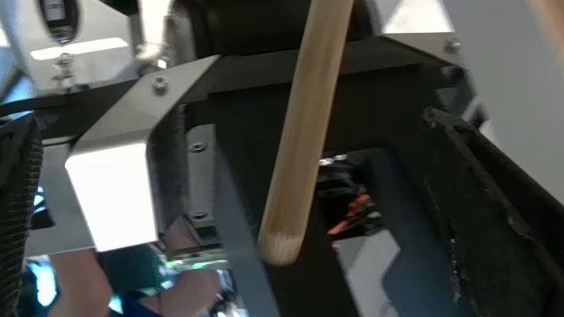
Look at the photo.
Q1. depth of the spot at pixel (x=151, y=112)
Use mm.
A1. Somewhere near 345mm.

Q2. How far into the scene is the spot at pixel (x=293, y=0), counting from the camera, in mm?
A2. Somewhere near 433mm.

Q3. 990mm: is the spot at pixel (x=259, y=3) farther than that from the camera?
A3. No

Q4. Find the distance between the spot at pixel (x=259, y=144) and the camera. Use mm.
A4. 337mm or so.

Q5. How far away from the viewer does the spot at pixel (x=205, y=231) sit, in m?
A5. The camera is 0.462m from the spot at pixel (x=205, y=231).

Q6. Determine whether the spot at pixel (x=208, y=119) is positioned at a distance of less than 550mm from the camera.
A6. Yes

